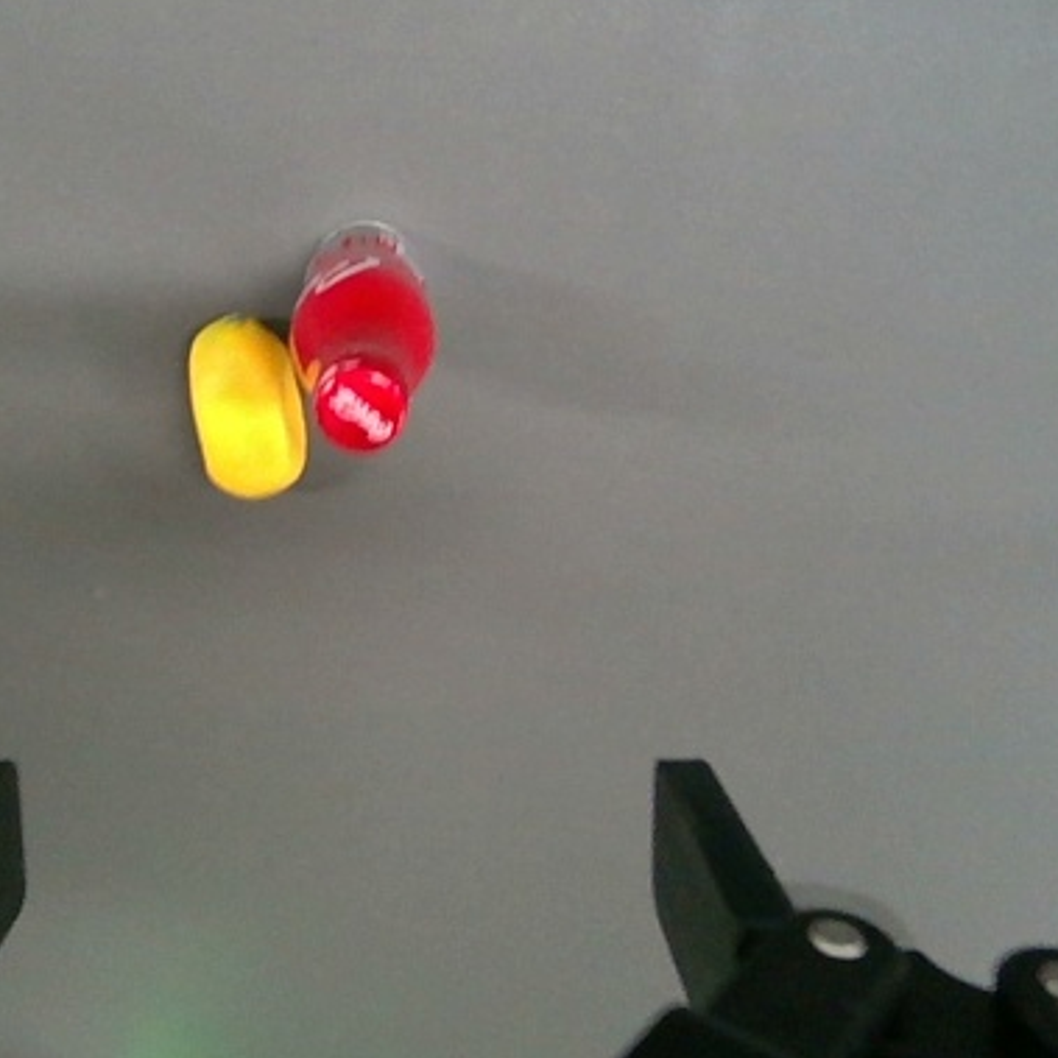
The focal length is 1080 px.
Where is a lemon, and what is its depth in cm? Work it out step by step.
Position in the image: (247, 403)
Edges: (232, 315), (263, 497)
Size in the image = √((263 - 232)² + (497 - 315)²) = 185 px
Physical size ≈ 8.0 cm
Depth = focal length · physical size / size in the image = 1080 · 8.0 / 185 = 46.7 cm
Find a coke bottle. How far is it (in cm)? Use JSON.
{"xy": [361, 341], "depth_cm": 33.1}
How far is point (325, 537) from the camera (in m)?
0.520
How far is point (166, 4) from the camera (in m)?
0.442
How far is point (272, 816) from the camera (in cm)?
57.1
